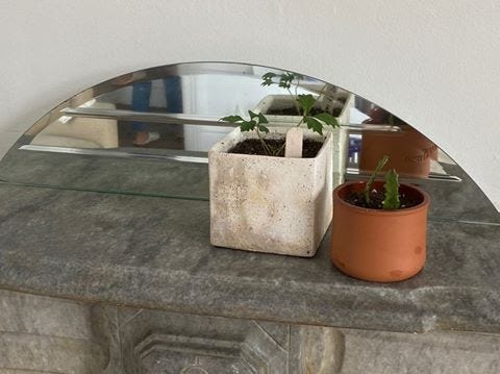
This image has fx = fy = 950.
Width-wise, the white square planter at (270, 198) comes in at 15 centimetres.
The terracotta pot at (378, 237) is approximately 11 centimetres in width.
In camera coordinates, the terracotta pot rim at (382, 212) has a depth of 106 centimetres.
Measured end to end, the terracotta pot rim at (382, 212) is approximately 11 centimetres.
